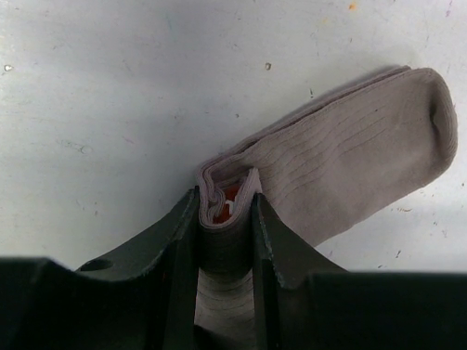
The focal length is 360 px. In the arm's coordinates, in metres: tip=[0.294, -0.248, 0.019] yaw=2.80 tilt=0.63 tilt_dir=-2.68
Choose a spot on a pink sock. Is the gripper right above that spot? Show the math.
Pink sock: pixel (356, 154)
Spot straight below the gripper: (228, 199)
Error right in the picture ≈ 0.074 m
Error up in the picture ≈ 0.003 m
Picture right, in the arm's axes = (cos(yaw), sin(yaw)) = (cos(2.80), sin(2.80)) = (-0.942, 0.335)
Picture up, in the arm's axes = (-sin(yaw), cos(yaw)) = (-0.335, -0.942)
Move = error right × picture right + error up × picture up = 0.074 × (-0.942, 0.335) + 0.003 × (-0.335, -0.942) = (-0.071, 0.022) m
Goal = tip + move = (0.294, -0.248) + (-0.071, 0.022) = (0.223, -0.226) m
Length of the move = √((-0.071)² + 0.022²) = 0.074 m
Lined up (within 0.02 m)? 0.074 ≥ 0.02, so no
